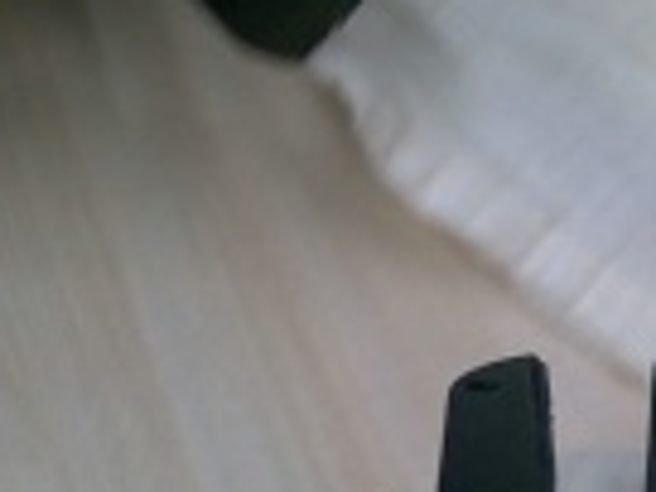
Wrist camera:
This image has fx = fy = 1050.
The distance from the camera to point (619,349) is 175 mm.
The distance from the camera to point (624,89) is 216 mm.
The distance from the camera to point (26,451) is 194 mm.
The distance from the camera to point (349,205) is 213 mm.
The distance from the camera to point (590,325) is 180 mm.
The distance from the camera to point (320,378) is 188 mm.
